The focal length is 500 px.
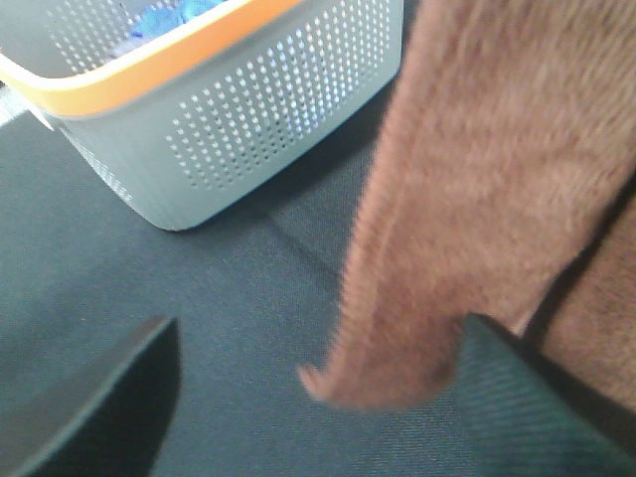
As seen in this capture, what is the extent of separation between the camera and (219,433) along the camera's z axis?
357 mm

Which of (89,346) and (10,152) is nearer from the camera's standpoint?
(89,346)

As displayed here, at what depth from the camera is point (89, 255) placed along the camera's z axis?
452 mm

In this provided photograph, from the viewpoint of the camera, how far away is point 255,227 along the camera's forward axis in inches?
17.66

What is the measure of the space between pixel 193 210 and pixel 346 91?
169mm

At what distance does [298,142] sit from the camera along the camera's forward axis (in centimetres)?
44.2

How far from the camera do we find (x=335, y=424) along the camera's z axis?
0.352 meters

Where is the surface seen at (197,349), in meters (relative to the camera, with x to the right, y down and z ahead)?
(-0.095, 0.100, 0.391)

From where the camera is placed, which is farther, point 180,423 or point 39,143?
point 39,143

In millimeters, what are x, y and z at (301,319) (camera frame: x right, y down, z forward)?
(-13, 78, 396)

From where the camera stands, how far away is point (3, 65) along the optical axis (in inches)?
11.93

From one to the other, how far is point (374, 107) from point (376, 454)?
32.8 centimetres

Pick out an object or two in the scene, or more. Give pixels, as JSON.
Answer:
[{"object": "towel", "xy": [477, 199]}]

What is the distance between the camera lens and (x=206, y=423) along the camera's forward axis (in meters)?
0.361

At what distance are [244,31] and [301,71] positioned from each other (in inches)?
2.91

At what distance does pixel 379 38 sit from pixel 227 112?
0.154 metres

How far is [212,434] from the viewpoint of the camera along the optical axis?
357 millimetres
